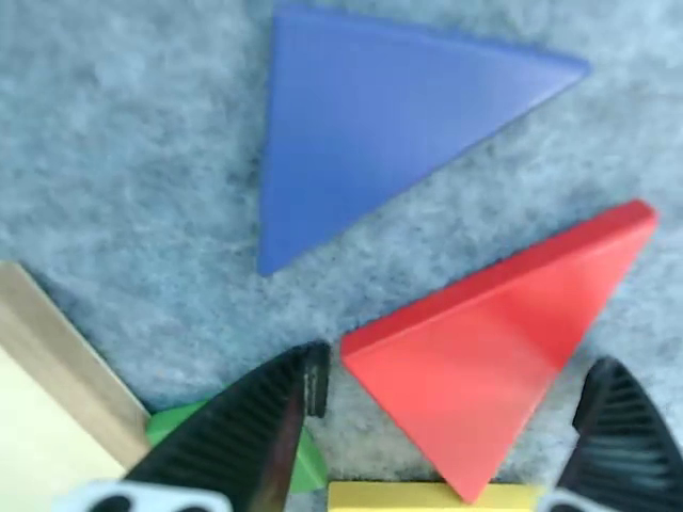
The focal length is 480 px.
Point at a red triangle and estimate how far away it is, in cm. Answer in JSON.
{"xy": [459, 365], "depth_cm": 10.6}
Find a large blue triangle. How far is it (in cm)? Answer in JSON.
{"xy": [378, 101], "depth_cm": 7.2}
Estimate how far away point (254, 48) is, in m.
0.077
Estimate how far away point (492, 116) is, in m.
0.074
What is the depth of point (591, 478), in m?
0.080
